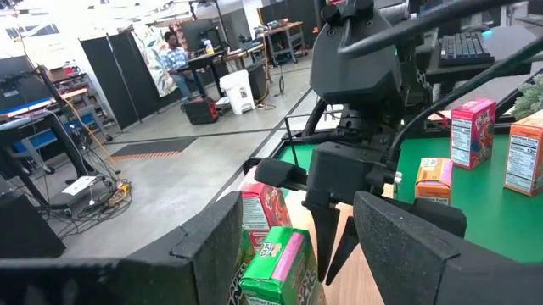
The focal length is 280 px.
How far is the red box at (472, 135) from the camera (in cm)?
54.8
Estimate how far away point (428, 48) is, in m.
1.001
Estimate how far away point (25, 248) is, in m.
2.076
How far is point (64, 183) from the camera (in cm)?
345.4
